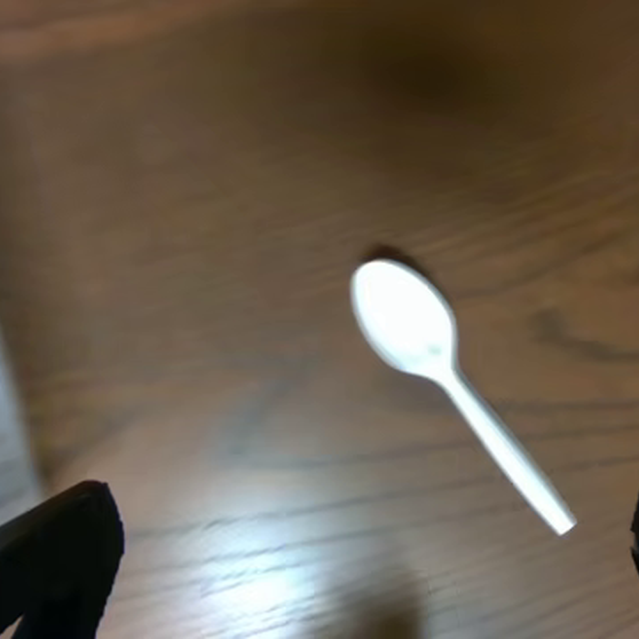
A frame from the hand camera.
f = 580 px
How far must I translate sideways so my jaws align with the white spoon at (403, 313) (cm)? -> About 1.8 cm right, I think.
What is the depth gap between the gripper fingertips and the white spoon at (403, 313), along the approach direction only (cm)? -> The white spoon at (403, 313): 19.3 cm.
